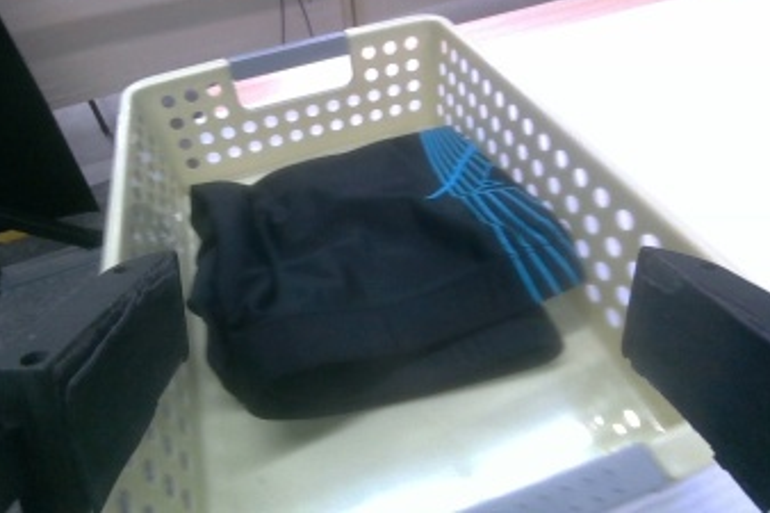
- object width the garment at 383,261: 6.7 in
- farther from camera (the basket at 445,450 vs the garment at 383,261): the garment
